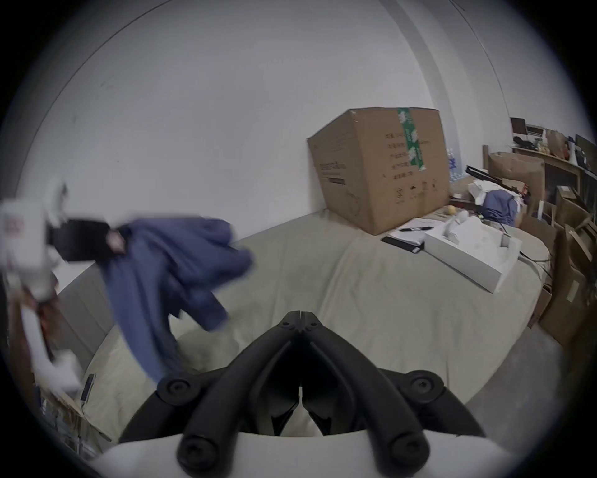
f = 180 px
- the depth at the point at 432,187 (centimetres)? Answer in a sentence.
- Seen from the camera, the point at 432,187 lies at a depth of 64.9 cm.
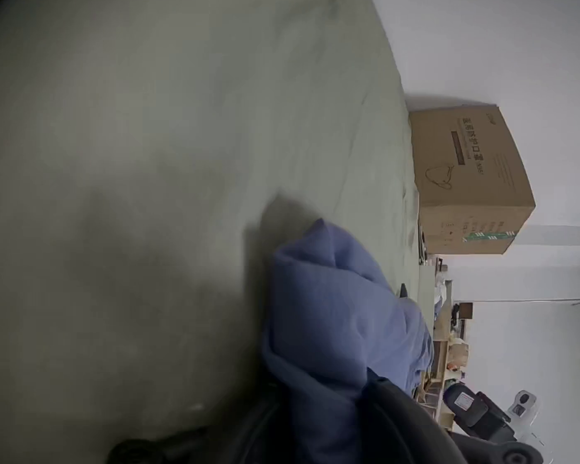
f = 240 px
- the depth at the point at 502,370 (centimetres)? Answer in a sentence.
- Seen from the camera, the point at 502,370 lies at a depth of 156.5 cm.
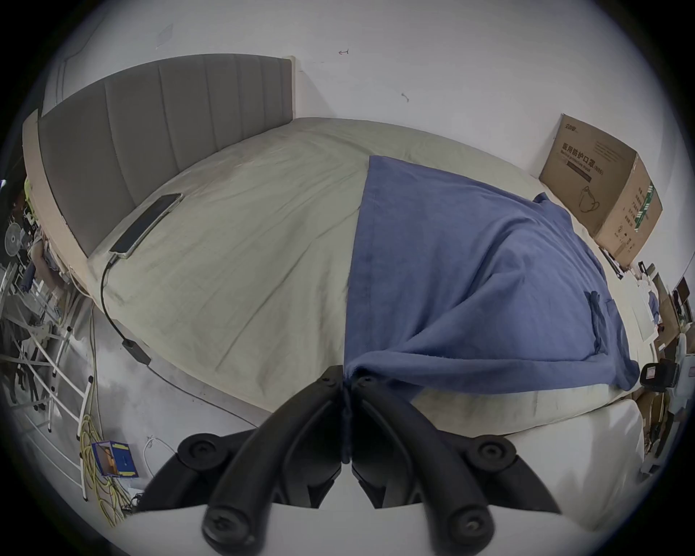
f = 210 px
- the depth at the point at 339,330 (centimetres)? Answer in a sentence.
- Seen from the camera, the point at 339,330 lies at a depth of 15.3 cm.
